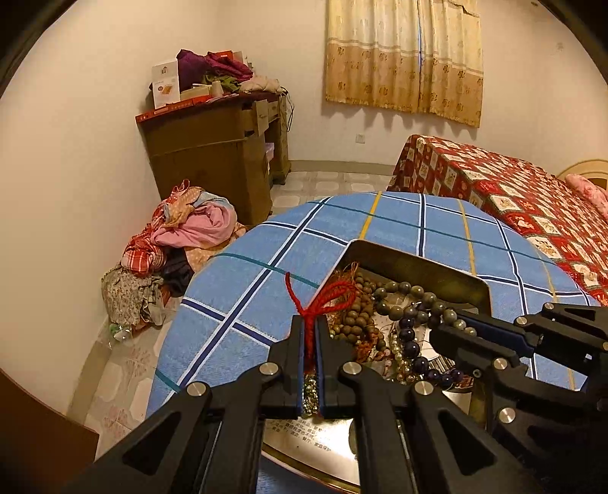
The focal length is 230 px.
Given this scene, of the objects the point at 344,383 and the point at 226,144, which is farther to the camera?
the point at 226,144

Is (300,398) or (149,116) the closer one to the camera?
(300,398)

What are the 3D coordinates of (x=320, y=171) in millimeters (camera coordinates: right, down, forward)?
(132, -862, 2124)

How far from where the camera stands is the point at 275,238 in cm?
28.9

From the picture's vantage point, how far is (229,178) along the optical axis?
1.048 meters

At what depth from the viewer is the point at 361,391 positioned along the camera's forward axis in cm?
6.6

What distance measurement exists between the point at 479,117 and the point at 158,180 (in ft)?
8.654

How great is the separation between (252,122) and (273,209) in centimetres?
74.9

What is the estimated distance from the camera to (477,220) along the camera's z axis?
32.2 cm

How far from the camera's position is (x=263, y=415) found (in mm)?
65

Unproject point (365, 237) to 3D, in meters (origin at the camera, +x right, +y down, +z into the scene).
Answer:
(0.076, -0.032, 0.296)

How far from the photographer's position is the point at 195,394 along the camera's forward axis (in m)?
0.061

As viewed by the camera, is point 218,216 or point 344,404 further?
point 218,216

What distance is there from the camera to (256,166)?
1.138 metres

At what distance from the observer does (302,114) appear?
5.872 ft

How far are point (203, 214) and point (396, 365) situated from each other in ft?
3.444

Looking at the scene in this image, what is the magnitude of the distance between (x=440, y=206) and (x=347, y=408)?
0.395 m
